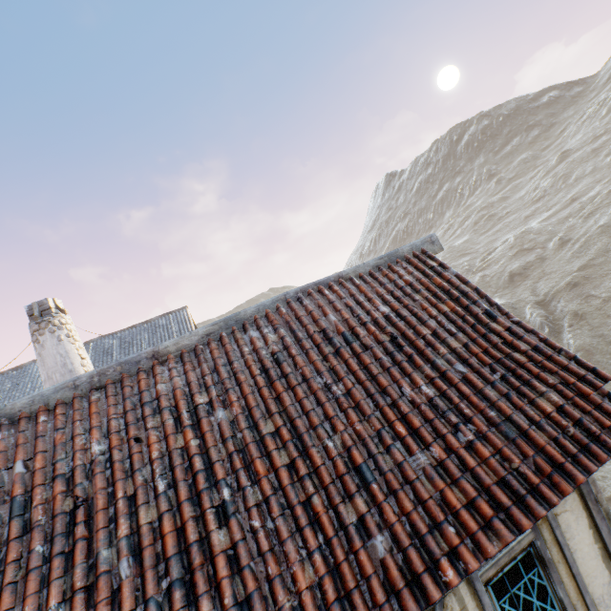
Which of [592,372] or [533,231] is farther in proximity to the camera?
[533,231]

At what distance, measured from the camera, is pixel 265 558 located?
110 inches

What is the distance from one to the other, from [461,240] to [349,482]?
6149 centimetres

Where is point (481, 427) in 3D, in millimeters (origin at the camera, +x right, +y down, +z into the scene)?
(2017, 1394, 3498)

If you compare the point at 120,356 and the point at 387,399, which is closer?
the point at 387,399

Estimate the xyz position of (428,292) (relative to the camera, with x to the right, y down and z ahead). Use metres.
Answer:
(2.07, -0.22, 5.16)

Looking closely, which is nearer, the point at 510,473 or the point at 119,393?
the point at 510,473

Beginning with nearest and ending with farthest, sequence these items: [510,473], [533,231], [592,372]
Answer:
[510,473]
[592,372]
[533,231]

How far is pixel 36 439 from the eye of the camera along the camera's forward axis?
3701mm

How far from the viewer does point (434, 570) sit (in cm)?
270

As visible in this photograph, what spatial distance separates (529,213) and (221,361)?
56.0 metres

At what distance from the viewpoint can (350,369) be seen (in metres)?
4.17

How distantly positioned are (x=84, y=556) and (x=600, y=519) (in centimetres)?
560

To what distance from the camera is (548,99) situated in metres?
73.9

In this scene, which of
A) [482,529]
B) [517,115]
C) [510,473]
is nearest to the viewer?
[482,529]

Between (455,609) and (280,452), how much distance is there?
225 centimetres

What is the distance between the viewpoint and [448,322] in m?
4.68

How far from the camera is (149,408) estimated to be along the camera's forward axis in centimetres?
392

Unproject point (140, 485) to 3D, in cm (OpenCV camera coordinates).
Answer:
(-178, 195, 330)

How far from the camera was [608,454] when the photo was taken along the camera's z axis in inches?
128

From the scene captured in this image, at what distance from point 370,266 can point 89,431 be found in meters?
4.84

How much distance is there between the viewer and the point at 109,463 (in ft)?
11.5

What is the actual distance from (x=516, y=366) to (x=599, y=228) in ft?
117
